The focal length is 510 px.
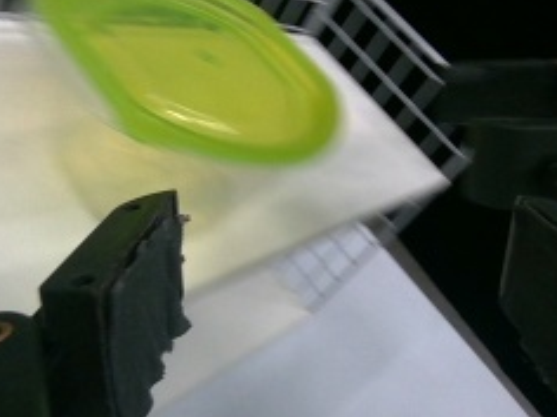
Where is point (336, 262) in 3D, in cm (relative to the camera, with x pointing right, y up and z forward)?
(6.2, -5.8, 54.4)

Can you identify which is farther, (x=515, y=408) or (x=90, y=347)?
(x=515, y=408)

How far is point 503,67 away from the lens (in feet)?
0.634

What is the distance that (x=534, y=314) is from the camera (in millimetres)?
92

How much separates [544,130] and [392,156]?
199 mm

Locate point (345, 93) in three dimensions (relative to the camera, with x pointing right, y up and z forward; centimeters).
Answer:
(4.7, 8.0, 35.4)

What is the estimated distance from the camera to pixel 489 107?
199 mm

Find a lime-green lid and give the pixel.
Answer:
(187, 53)

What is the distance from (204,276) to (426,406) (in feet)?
1.187

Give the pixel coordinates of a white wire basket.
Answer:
(388, 36)

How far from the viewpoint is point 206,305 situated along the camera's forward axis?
41.3 cm

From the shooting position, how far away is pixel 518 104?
0.646ft

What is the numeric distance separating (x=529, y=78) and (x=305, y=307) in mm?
313

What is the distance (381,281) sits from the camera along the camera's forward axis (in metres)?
0.561

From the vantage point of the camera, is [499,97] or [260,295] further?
[260,295]

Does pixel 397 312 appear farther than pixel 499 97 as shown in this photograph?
Yes

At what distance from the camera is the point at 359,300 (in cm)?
52.5

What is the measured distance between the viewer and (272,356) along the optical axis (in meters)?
0.429

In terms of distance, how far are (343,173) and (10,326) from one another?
0.787ft
